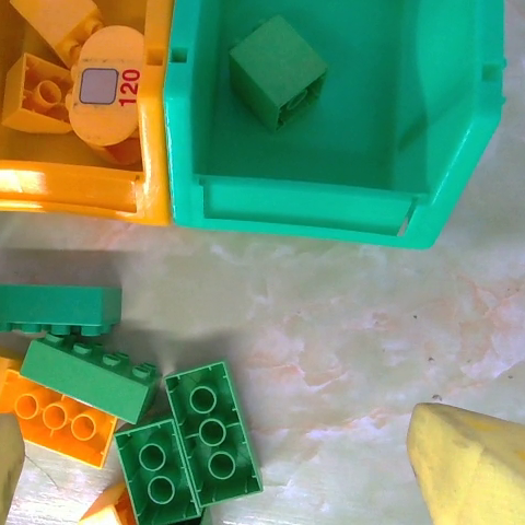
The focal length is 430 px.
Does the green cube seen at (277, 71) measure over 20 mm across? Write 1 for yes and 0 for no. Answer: 1
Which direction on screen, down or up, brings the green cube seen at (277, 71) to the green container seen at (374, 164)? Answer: Down.
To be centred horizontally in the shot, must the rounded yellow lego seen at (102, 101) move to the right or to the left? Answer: Right.
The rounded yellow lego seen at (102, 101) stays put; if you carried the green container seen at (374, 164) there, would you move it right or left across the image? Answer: Left.
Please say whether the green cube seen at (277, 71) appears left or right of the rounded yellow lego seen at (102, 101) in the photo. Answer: Right.
